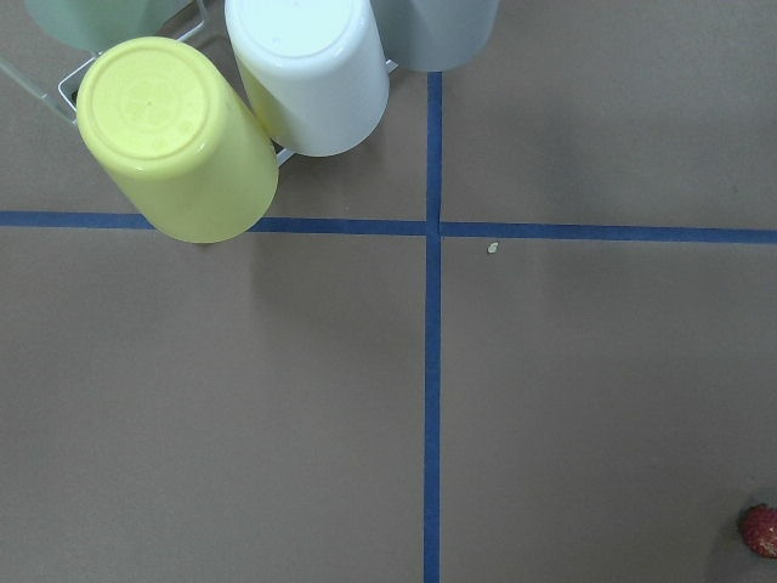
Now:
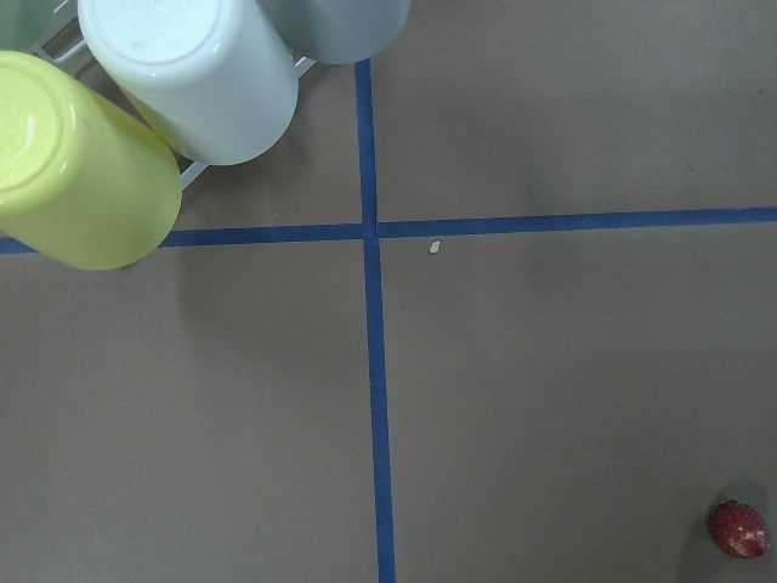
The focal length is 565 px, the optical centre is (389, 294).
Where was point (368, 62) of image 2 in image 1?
[443, 73]
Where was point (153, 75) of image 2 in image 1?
[287, 68]
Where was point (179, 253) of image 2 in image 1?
[255, 237]
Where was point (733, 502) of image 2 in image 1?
[764, 505]
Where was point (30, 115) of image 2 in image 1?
[182, 95]
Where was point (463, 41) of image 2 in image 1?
[528, 60]
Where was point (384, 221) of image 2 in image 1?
[446, 221]
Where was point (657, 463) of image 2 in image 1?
[691, 464]
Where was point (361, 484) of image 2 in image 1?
[411, 464]
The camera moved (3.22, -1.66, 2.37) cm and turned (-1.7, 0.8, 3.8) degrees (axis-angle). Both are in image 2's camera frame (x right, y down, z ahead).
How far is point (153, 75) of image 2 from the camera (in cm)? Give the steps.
Match in image 1: (287, 68)
Lens distortion: small
Corrected for the turn = (287, 68) rotated by (1.7, -0.8, -3.8) degrees = (262, 55)
Parallax in x = 262 - 153 = 109 px
Pixels from centre = 262 - 389 = -127 px
Depth = (focal length * move right - pixels from centre * move ahead) / parallax = (565 * 3.22 - (-127) * 2.37) / 109 = (1819.3 - (-300.99)) / 109 = 2120.29 / 109 = 19.5 cm
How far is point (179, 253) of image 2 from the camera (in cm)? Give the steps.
Match in image 1: (255, 237)
Lens distortion: small
Corrected for the turn = (255, 237) rotated by (1.7, -0.8, -3.8) degrees = (242, 229)
Parallax in x = 242 - 179 = 63 px
Pixels from centre = 242 - 389 = -147 px
Depth = (focal length * move right - pixels from centre * move ahead) / parallax = (565 * 3.22 - (-147) * 2.37) / 63 = (1819.3 - (-348.39)) / 63 = 2167.69 / 63 = 34.4 cm
